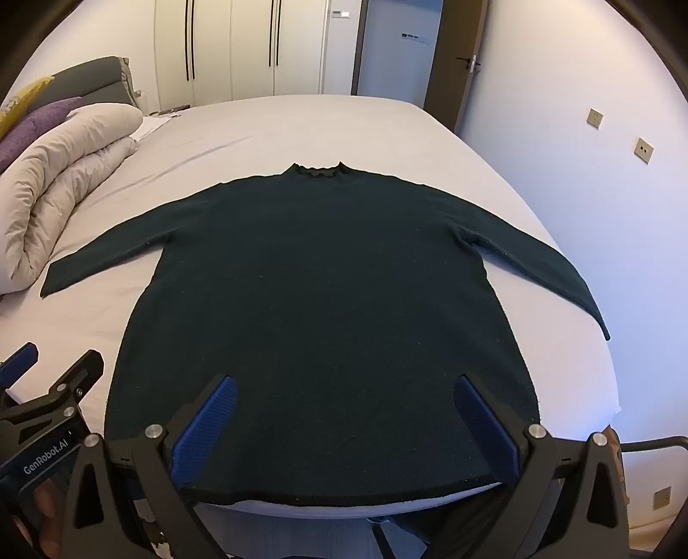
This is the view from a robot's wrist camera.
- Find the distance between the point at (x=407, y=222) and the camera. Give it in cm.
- 39.9 centimeters
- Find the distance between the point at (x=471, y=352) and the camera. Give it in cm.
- 26.2 centimeters
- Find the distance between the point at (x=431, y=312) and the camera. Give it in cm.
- 29.4 centimeters
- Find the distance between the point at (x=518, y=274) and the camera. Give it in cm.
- 36.1 centimeters
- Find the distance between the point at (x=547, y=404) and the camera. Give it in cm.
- 23.1 centimeters
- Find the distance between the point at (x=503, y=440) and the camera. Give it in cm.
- 6.4 centimeters
